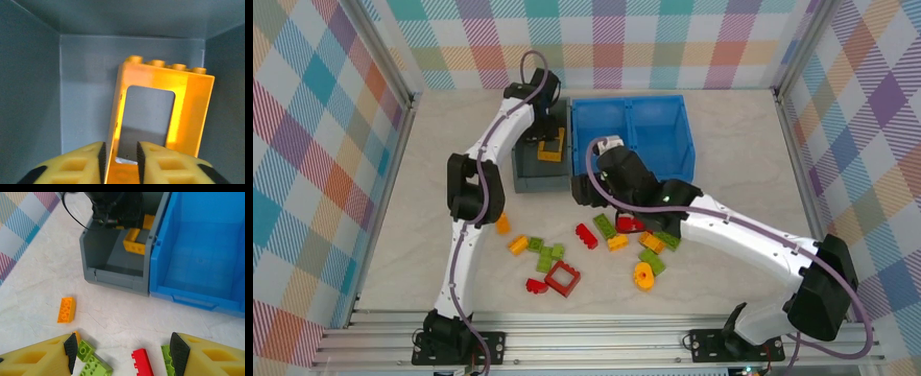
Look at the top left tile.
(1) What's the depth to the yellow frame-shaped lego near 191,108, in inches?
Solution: 4.8 inches
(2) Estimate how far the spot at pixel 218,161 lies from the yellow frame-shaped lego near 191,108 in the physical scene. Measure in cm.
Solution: 4.4 centimetres
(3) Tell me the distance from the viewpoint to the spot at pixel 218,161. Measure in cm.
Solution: 11.2 centimetres
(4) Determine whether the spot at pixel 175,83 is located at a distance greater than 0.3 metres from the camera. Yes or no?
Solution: no
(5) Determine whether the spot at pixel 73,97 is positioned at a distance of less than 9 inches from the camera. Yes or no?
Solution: yes
